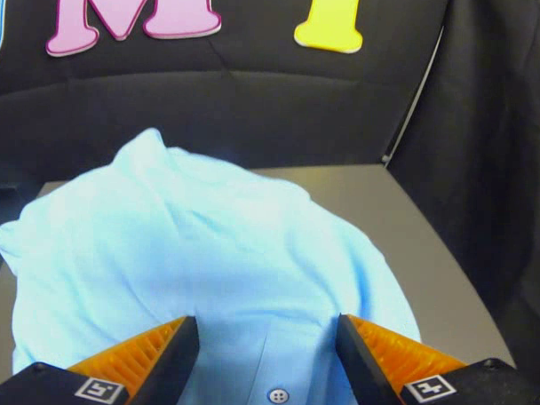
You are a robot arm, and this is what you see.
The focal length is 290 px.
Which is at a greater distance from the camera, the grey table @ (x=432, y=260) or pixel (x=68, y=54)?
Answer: Pixel (x=68, y=54), I'd say.
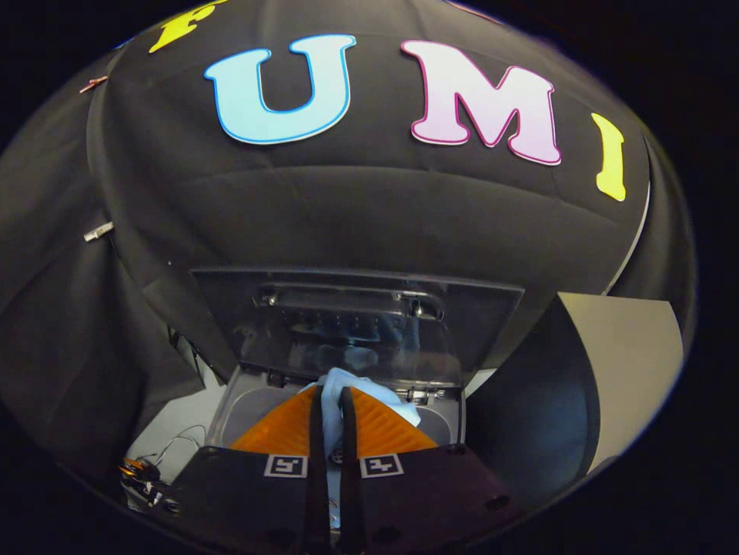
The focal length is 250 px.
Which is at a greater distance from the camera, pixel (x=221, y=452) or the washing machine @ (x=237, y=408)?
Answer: The washing machine @ (x=237, y=408), I'd say.
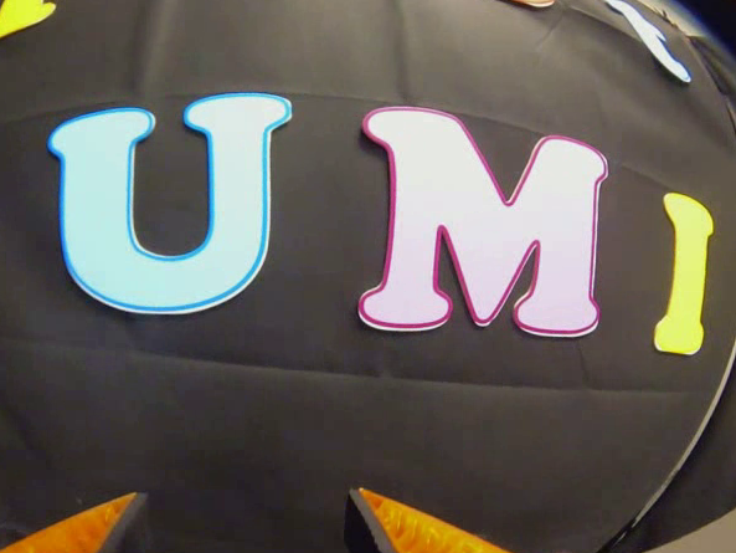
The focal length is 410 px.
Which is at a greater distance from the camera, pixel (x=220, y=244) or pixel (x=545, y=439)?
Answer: Pixel (x=545, y=439), I'd say.
